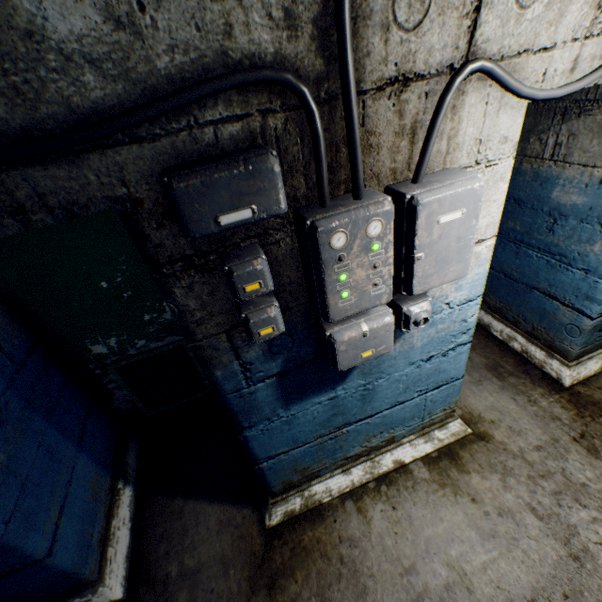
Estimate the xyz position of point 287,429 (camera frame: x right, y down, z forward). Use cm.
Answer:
(-7, 69, 162)

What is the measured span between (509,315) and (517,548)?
1824 millimetres

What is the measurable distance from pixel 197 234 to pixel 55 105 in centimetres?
39

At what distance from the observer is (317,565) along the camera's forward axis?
1.79 m

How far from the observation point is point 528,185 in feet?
7.40

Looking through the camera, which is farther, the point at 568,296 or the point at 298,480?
the point at 568,296

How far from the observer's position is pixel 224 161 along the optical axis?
2.43 feet

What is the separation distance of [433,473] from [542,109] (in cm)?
257

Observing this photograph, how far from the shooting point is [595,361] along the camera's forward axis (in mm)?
2449

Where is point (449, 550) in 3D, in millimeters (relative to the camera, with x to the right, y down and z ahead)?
(862, 1454, 1752)

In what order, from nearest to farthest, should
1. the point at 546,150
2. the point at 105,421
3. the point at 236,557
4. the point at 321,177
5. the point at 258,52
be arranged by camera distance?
the point at 258,52 < the point at 321,177 < the point at 236,557 < the point at 546,150 < the point at 105,421

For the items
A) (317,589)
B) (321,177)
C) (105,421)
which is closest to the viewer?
(321,177)

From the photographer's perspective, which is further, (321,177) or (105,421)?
(105,421)

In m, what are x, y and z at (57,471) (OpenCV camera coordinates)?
(-1.42, 1.00, 1.76)

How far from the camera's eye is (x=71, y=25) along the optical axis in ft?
1.94

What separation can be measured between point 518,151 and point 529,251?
76 cm

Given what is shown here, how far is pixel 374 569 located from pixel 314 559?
1.16 ft

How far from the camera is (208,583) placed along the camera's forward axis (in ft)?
5.94

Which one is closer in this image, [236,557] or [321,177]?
[321,177]

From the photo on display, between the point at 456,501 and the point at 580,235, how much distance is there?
1.95 m

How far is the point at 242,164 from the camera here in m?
0.73

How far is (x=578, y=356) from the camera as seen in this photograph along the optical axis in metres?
2.40

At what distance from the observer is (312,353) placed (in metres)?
1.38
